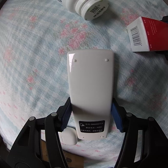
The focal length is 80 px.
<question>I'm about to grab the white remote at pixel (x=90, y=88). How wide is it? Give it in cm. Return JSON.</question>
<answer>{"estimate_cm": 5.4}</answer>
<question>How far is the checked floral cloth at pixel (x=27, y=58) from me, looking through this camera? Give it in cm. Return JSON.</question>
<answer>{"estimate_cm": 9.9}</answer>
